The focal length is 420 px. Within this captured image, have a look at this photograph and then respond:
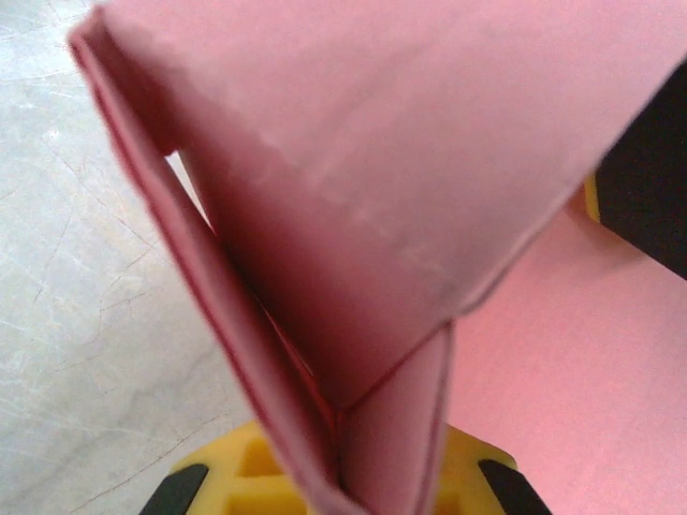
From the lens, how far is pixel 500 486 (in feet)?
0.186

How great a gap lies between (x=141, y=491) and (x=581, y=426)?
12.2cm

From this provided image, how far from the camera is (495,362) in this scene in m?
0.125

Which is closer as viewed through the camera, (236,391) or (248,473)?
(248,473)

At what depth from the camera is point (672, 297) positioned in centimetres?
13.5

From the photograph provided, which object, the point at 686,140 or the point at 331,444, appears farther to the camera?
the point at 686,140

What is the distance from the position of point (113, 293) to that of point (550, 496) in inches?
5.43

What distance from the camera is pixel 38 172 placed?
0.465ft

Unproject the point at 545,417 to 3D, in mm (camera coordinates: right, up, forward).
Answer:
(60, -46, 120)

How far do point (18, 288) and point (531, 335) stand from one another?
0.517 ft

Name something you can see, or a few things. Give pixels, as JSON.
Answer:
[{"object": "paper box", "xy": [408, 184]}]

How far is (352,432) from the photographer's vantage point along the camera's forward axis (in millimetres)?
72

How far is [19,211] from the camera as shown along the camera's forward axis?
13.6cm

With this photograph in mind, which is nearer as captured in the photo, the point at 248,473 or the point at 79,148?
the point at 248,473

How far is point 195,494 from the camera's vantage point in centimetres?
5.6

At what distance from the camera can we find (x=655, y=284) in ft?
0.447

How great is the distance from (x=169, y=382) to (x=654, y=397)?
0.465 ft

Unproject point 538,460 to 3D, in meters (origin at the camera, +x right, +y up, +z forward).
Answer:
(0.056, -0.056, 0.116)
